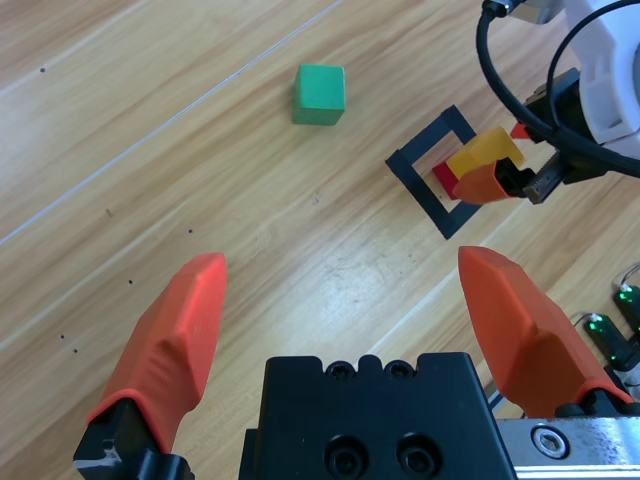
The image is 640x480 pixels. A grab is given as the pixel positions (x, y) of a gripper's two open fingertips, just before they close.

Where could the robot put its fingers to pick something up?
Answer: [[283, 87], [347, 114]]

